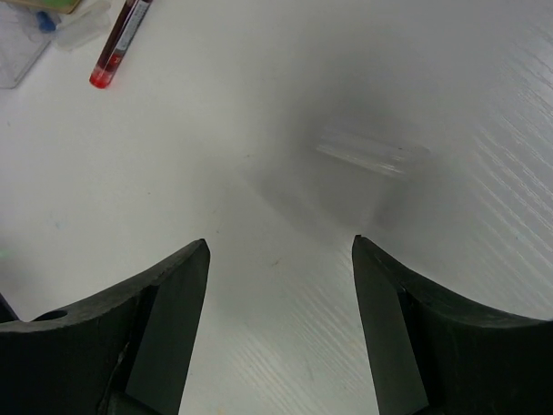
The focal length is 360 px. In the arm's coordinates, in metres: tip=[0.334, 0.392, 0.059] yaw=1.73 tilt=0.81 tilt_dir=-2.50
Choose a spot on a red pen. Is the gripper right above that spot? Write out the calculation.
Red pen: at (102, 78)
Spot straight below the gripper: (307, 229)
Gap right in the picture: about -0.121 m
Gap up in the picture: about 0.078 m
Picture right, in the arm's axes = (cos(yaw), sin(yaw)) = (cos(1.73), sin(1.73)) = (-0.159, 0.987)
Picture up, in the arm's axes = (-sin(yaw), cos(yaw)) = (-0.987, -0.159)
Move = gap right * picture right + gap up * picture up = -0.121 * (-0.159, 0.987) + 0.078 * (-0.987, -0.159) = (-0.058, -0.132) m
Target = tip + move = (0.334, 0.392) + (-0.058, -0.132) = (0.276, 0.260) m
Length of the move = sqrt((-0.058)^2 + (-0.132)^2) = 0.144 m
Lined up (within 0.02 m)? 0.144 >= 0.02, so no
